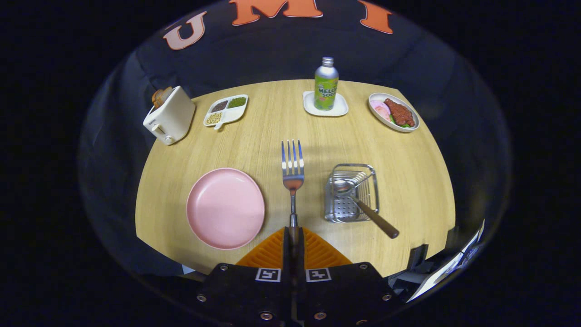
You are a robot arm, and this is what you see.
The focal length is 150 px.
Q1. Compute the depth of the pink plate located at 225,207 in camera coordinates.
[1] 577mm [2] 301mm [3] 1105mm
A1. [2]

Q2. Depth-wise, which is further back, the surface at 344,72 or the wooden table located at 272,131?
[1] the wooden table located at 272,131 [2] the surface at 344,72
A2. [2]

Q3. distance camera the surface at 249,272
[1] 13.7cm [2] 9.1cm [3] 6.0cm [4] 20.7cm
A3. [3]

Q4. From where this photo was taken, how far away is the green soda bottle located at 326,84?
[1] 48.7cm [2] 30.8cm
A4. [2]

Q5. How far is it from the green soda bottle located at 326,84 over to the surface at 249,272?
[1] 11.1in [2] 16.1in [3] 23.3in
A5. [2]

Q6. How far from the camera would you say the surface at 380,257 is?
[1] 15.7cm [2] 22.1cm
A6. [2]

